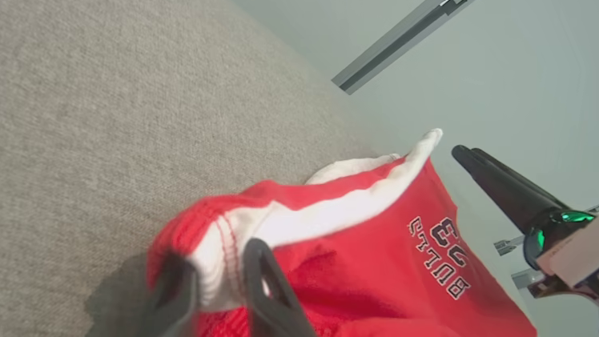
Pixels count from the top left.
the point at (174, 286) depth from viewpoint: 79 mm
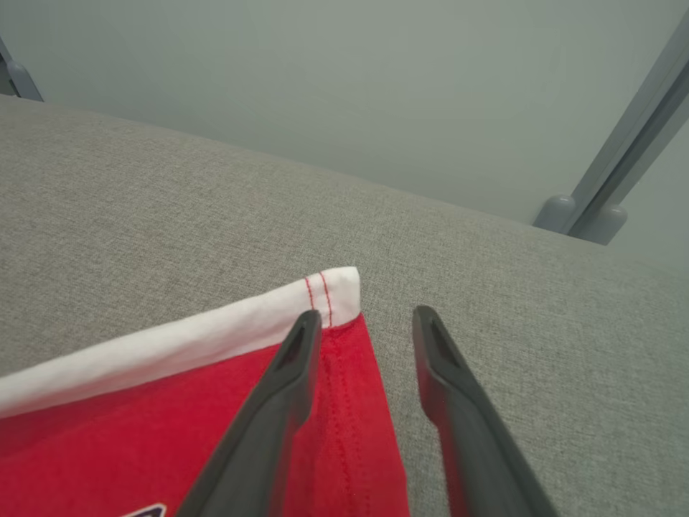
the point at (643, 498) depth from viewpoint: 114 mm
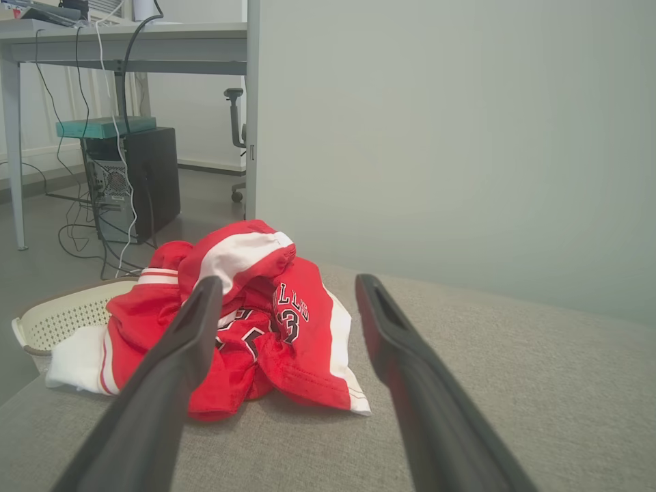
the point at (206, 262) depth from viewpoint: 295 mm
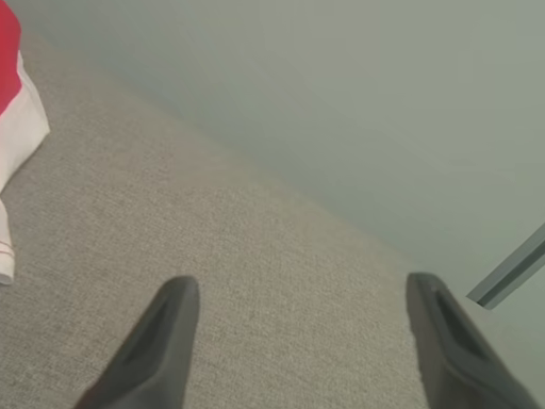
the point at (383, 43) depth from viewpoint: 734 mm
